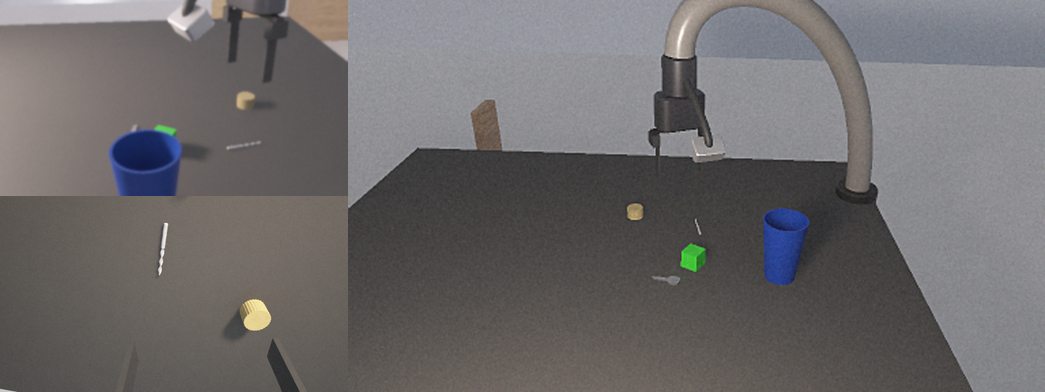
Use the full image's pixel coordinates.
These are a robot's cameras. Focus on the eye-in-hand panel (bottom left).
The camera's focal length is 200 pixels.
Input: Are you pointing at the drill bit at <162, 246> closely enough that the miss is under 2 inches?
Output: Yes
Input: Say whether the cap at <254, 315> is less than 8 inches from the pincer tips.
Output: Yes
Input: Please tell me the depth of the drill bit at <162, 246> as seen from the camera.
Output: Around 7.9 inches
